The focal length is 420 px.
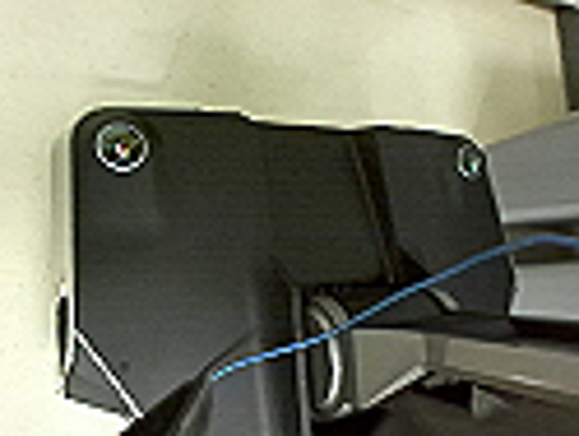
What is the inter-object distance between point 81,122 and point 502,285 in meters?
0.642

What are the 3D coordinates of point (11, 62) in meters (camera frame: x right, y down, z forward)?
(-0.463, -0.259, 0.681)

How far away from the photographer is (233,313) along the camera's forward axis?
0.463 m

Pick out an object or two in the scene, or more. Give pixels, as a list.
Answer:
- thin blue cable (391, 299)

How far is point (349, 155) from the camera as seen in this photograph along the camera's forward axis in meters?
0.658

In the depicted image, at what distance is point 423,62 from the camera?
111.2 cm

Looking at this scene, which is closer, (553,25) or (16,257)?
(16,257)

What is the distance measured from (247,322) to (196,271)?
0.080m

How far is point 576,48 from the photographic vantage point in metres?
1.329

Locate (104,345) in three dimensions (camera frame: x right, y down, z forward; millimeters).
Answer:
(-186, 128, 415)

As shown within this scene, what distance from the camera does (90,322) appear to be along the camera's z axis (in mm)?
415

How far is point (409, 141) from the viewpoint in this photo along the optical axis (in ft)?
2.168

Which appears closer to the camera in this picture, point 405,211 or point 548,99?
point 405,211

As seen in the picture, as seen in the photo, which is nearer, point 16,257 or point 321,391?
point 321,391

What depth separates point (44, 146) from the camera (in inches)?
26.90

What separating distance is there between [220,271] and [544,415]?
319 mm

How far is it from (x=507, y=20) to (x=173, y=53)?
1.048m

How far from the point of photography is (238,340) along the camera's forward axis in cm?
45.6
